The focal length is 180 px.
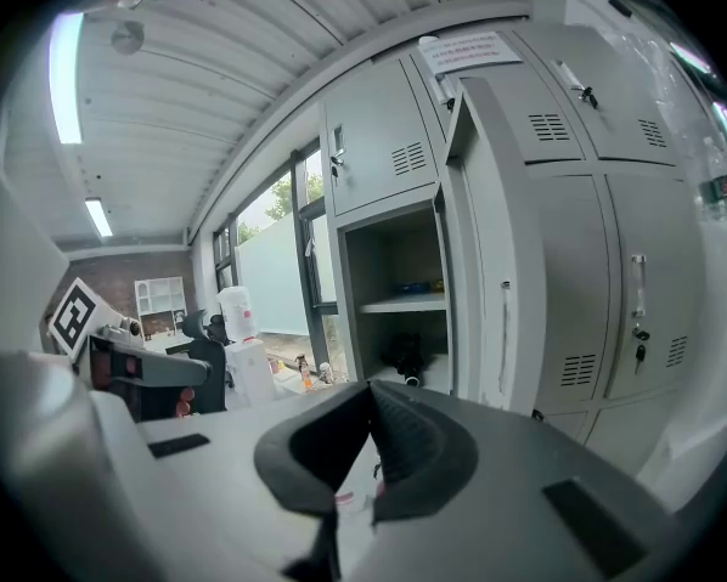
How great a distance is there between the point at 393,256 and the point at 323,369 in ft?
3.953

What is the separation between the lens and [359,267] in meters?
0.519

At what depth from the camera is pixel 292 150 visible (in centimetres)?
144.9

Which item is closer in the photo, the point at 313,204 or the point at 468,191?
the point at 468,191

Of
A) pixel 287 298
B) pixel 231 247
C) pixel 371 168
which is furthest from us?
pixel 231 247

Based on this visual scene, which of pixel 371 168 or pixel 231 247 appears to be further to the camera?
pixel 231 247

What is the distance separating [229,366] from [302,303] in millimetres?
915

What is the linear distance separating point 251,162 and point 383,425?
224.9 centimetres

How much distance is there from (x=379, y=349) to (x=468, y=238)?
0.473 metres

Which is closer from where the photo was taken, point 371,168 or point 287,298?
point 371,168

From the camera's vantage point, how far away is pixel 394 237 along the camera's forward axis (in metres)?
0.767

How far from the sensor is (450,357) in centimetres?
33.1

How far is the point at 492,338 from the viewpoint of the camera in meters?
0.150

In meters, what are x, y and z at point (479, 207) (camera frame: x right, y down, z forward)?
(0.111, -0.081, 0.149)

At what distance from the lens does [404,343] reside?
1.815ft

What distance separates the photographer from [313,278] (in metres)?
1.525

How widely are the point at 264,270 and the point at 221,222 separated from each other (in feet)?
5.667

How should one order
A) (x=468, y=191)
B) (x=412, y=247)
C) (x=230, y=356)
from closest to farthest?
1. (x=468, y=191)
2. (x=412, y=247)
3. (x=230, y=356)

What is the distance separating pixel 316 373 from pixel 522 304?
5.917 ft

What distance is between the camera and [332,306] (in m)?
1.435

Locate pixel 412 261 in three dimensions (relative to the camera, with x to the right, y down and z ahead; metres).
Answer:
(0.207, -0.124, 0.750)

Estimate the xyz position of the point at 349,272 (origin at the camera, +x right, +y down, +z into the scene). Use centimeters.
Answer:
(-3.7, -4.8, 47.4)

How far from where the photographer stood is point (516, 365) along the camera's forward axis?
94mm
